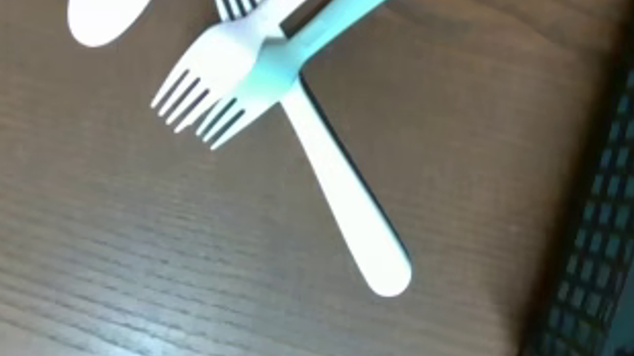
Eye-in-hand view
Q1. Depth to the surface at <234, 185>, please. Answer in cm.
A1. Measured from the camera, the surface at <234, 185> is 30.1 cm away.

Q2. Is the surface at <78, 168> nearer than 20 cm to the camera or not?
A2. No

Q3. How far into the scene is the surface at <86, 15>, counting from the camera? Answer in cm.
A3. The distance from the camera to the surface at <86, 15> is 28.8 cm.

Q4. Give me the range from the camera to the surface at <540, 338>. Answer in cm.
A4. Along the camera's viewing axis, the surface at <540, 338> is 30.2 cm out.

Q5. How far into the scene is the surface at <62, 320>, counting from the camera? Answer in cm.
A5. The surface at <62, 320> appears at a camera distance of 29.6 cm.

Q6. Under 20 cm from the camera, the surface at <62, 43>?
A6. No

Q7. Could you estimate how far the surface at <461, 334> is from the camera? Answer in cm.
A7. The range from the camera to the surface at <461, 334> is 31.5 cm.

